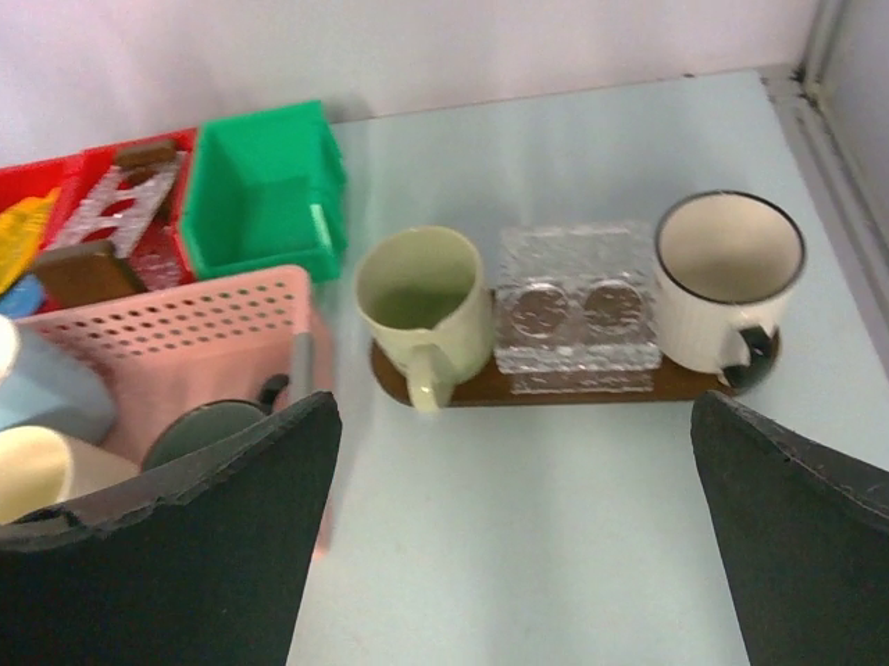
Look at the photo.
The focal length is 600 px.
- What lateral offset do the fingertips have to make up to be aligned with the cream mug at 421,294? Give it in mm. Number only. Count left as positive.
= 69
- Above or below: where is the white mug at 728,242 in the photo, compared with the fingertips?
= Above.
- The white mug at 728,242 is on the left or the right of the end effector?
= right
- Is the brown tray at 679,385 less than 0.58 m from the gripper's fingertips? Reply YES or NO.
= YES.
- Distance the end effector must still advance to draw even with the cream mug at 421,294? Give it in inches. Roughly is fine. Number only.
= 9
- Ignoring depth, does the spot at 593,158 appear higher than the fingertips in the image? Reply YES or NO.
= YES.
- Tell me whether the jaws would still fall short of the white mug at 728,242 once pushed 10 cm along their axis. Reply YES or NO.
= YES.
